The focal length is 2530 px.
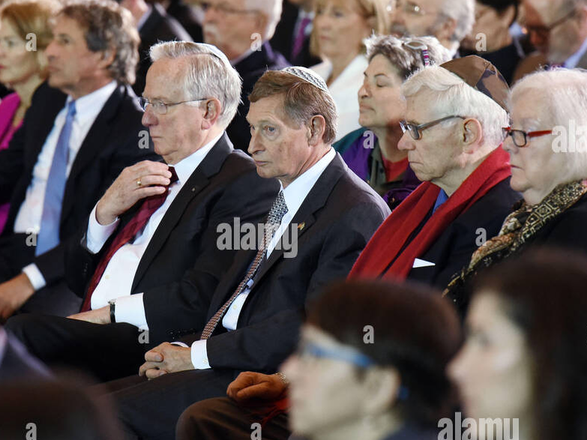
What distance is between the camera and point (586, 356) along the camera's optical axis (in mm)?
3362

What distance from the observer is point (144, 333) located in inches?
281

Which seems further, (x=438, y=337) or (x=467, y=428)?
(x=467, y=428)

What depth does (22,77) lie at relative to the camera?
9.85 metres

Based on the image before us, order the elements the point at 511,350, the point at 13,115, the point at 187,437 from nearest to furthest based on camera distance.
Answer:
the point at 511,350 → the point at 187,437 → the point at 13,115

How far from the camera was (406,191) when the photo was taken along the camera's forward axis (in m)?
7.80

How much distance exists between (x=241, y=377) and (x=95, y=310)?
1.16 metres

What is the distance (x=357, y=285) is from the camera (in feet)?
13.1

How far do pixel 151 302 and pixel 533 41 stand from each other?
3732 millimetres

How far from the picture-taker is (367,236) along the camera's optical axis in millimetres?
6566

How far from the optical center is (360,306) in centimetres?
392

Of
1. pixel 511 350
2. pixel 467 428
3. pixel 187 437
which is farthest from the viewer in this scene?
pixel 187 437

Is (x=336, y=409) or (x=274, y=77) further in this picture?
(x=274, y=77)

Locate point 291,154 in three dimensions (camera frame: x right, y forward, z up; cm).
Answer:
(-1, 671, 17)

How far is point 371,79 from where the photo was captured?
25.2 ft

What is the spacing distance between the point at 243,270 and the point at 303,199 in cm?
31

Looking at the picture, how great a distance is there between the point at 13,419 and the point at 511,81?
721 centimetres

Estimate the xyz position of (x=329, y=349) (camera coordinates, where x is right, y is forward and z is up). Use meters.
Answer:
(0.06, 3.93, -0.20)

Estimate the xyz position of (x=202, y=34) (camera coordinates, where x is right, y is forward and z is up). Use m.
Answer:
(-0.46, 12.77, 0.94)

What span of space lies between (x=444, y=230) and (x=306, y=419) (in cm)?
238

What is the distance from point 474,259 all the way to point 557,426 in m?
2.56

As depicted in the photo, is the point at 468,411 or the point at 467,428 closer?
the point at 468,411

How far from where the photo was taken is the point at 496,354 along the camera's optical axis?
3497 mm
